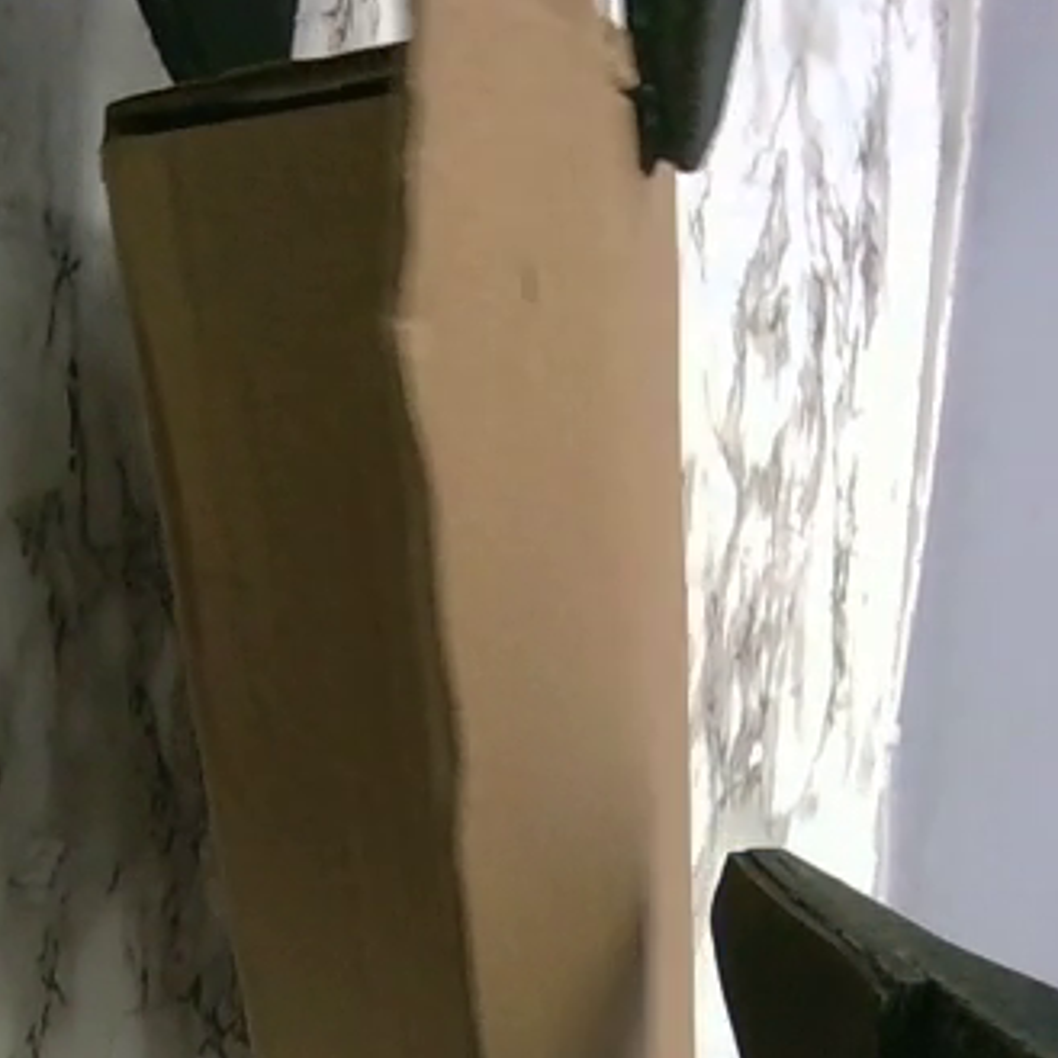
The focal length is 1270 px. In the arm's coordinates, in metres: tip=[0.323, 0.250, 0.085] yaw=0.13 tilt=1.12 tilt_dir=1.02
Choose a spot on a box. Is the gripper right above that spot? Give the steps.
Box: at (403, 252)
Spot straight below the gripper: (340, 871)
Offset right in the picture ≈ -0.049 m (measured parallel to the ground, though from here the point appears right of the landing spot)
Offset up in the picture ≈ 0.054 m
Picture right, in the arm's axes = (cos(yaw), sin(yaw)) = (cos(0.13), sin(0.13)) = (0.992, 0.130)
Picture up, in the arm's axes = (-sin(yaw), cos(yaw)) = (-0.130, 0.992)
Move = offset right × picture right + offset up × picture up = -0.049 × (0.992, 0.130) + 0.054 × (-0.130, 0.992) = (-0.056, 0.047) m
Target = tip + move = (0.323, 0.250) + (-0.056, 0.047) = (0.267, 0.297) m
Distance to move = √((-0.056)² + 0.047²) = 0.073 m
Lined up (within 0.02 m)? 0.073 ≥ 0.02, so no
